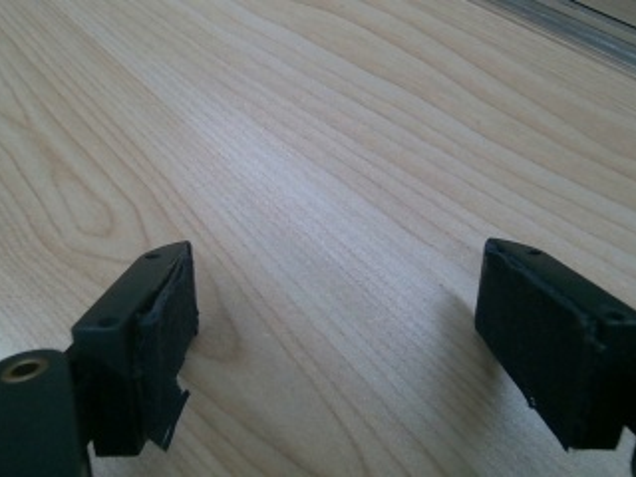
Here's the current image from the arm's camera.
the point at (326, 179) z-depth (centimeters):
12.7
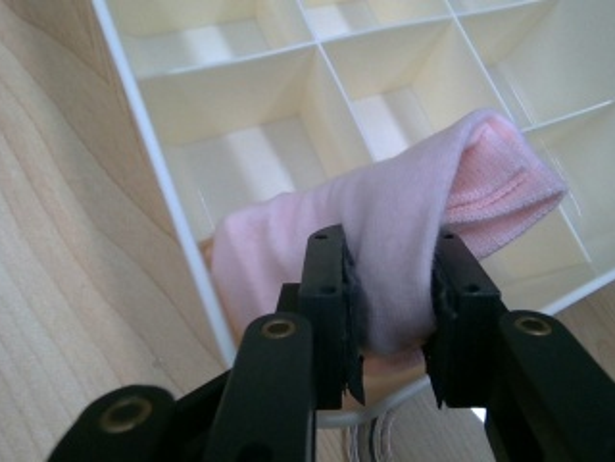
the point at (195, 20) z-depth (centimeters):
19.6
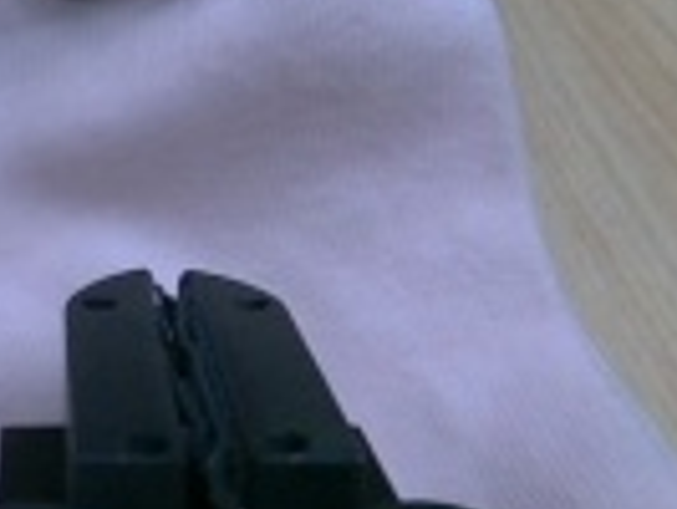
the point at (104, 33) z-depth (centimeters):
10.6
